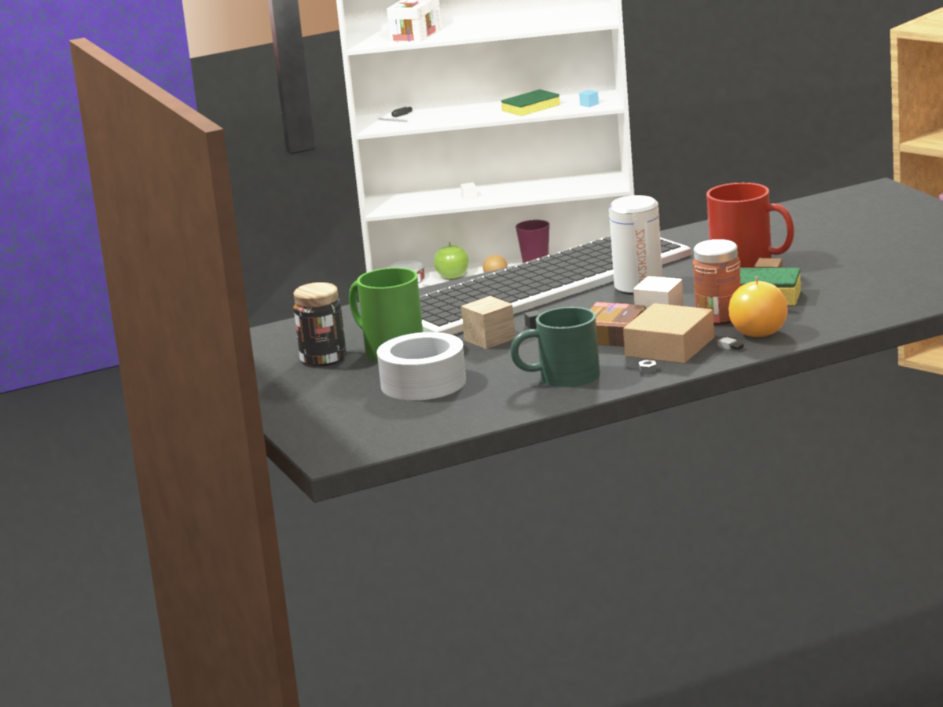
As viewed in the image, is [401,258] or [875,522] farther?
[401,258]

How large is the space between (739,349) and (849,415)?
1479mm

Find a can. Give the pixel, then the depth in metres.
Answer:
[635, 241], 3.116 metres

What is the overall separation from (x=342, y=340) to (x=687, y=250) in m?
0.554

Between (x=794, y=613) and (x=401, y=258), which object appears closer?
(x=794, y=613)

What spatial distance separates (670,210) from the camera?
18.339ft

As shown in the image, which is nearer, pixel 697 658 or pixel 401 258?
pixel 697 658

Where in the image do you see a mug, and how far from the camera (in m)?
[746, 221], 3.152 m

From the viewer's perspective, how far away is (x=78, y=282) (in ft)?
15.873

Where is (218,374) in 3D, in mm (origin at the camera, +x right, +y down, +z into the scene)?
(-290, 24, 2658)

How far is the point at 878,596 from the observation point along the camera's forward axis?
367.4cm

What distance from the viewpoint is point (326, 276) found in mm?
5356

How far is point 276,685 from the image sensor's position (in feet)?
8.985

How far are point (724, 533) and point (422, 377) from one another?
1.214 meters

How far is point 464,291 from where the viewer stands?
3.170 meters

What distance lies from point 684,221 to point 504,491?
1.513m

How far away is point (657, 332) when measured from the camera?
2.904 meters

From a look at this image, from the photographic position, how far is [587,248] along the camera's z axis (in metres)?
3.293

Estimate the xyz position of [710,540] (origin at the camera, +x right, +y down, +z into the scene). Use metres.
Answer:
(0.403, 0.314, 3.914)
